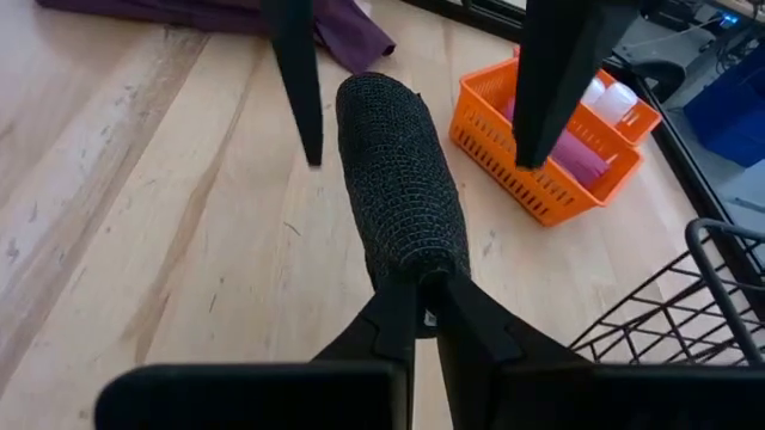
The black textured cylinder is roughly three centimetres across.
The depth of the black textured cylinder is eleven centimetres.
